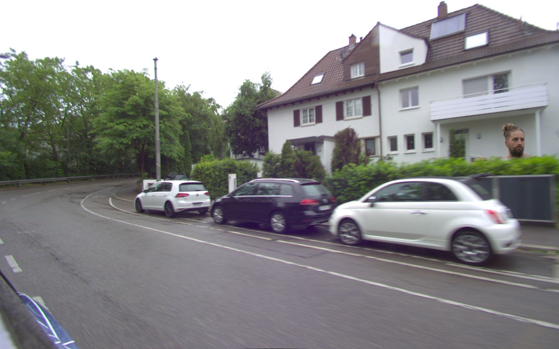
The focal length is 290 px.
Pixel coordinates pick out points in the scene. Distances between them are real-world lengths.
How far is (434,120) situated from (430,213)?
40.4 ft

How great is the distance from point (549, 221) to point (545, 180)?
993 mm

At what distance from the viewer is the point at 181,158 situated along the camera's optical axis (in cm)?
2802

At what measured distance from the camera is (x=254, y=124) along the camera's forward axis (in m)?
28.1

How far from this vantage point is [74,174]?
43.4m

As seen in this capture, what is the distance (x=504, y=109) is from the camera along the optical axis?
13804mm

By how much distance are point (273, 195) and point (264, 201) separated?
35 cm

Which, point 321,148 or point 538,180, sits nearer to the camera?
point 538,180

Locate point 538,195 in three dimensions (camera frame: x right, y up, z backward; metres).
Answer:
(6.59, -0.53, -7.26)

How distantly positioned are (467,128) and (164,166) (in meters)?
23.7

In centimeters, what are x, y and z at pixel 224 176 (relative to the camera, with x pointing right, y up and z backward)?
(-270, -14, -1555)

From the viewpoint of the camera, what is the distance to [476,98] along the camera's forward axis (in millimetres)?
14458

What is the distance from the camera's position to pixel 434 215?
527cm

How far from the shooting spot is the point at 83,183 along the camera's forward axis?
4227 cm

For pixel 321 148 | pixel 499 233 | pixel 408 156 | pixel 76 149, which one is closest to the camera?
pixel 499 233

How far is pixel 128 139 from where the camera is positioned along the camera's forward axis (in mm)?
23027

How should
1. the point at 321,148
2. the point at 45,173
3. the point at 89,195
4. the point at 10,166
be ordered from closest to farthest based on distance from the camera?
the point at 321,148 → the point at 89,195 → the point at 10,166 → the point at 45,173

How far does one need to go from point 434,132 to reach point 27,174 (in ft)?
147

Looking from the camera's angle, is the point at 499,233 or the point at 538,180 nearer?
the point at 499,233

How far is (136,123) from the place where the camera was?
24.0m

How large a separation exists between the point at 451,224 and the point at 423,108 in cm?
1409

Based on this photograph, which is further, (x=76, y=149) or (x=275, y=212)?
(x=76, y=149)

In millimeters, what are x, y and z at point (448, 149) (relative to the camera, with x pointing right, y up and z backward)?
(9825, 1335, -16432)
